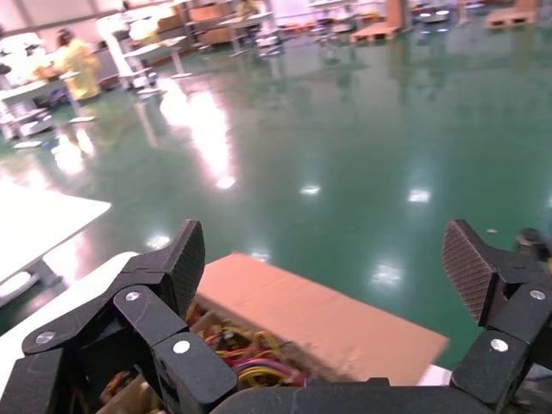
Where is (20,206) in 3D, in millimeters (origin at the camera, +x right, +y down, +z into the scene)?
(-1072, -1, 1632)

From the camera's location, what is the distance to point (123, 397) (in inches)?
17.03

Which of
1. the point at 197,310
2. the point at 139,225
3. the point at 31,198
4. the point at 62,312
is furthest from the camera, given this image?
the point at 139,225

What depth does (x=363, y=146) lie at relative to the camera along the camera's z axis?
2.98 meters

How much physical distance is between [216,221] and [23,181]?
2492 mm

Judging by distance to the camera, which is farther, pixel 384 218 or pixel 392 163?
pixel 392 163

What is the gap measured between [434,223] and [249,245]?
1.03 metres

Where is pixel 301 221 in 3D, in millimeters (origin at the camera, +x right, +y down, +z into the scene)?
(156, 86, 2269)

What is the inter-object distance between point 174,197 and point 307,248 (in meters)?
1.27

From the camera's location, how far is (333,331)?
1.495 ft

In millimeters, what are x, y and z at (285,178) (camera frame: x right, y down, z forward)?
(70, -212, 2777)

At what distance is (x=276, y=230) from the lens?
2.23 meters

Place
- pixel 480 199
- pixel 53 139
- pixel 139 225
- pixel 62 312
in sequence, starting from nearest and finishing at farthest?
pixel 62 312 < pixel 480 199 < pixel 139 225 < pixel 53 139

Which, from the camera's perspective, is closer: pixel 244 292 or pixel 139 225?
pixel 244 292

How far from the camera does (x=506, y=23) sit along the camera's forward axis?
5.87m

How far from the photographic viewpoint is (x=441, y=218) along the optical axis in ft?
6.62

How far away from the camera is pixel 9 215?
1569 millimetres

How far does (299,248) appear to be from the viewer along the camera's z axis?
2.04 m

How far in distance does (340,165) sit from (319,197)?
46.8cm

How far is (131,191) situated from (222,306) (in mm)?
2830

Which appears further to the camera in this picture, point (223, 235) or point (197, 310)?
point (223, 235)

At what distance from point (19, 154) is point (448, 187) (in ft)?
15.52

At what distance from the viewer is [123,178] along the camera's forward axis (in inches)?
132.63
